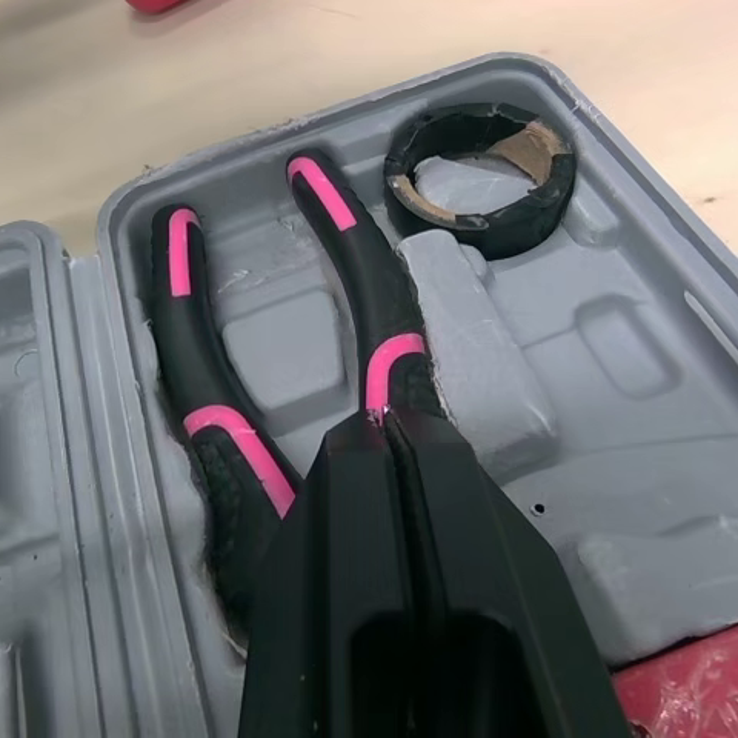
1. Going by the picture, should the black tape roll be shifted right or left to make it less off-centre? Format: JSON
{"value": "left"}
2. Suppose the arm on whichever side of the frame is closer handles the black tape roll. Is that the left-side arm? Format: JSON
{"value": "no"}
